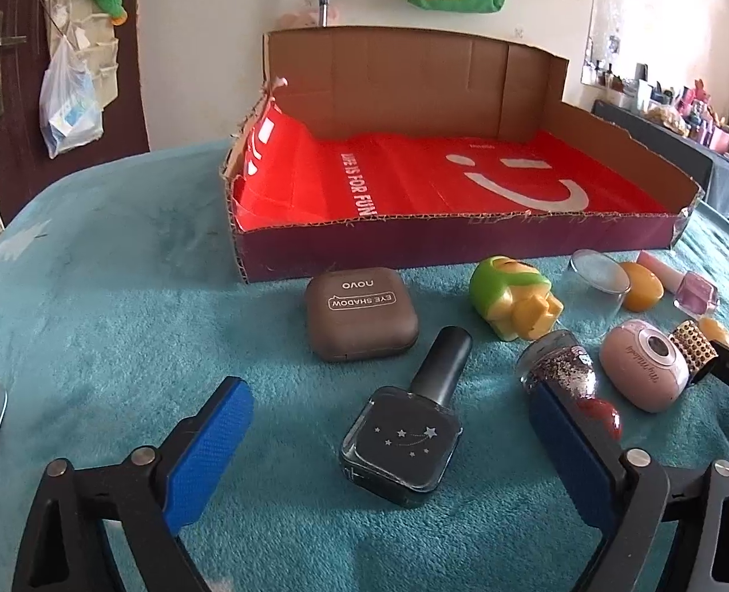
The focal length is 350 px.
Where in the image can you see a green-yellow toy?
[512,298]

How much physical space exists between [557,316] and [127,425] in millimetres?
197

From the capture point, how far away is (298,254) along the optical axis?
6.96 inches

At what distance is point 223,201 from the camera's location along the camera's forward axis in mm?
270

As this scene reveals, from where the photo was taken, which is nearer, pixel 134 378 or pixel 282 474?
pixel 282 474

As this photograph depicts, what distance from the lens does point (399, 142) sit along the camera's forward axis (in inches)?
14.27

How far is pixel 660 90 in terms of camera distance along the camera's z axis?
3.186ft

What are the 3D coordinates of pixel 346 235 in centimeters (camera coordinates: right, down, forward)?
(-0.9, -2.9, 17.0)

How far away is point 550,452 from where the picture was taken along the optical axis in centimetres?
8.6

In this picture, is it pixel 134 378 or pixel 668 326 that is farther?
pixel 668 326

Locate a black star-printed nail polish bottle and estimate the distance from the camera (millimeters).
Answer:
[407,433], 107 millimeters

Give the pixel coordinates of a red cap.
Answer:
[603,417]

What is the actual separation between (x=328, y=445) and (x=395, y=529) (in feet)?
0.130

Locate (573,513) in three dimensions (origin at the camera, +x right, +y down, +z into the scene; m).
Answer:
(0.074, 0.081, 0.094)

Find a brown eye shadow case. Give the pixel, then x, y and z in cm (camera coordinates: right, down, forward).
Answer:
[361, 321], at (-0.1, 1.1, 14.8)

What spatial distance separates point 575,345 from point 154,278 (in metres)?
0.229

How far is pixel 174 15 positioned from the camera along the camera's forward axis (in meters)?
0.809

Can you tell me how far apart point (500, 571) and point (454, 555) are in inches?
0.68

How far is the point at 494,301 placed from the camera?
14.5 cm

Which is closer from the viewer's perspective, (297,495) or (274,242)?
(297,495)

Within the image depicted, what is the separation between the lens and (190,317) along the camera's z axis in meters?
0.170
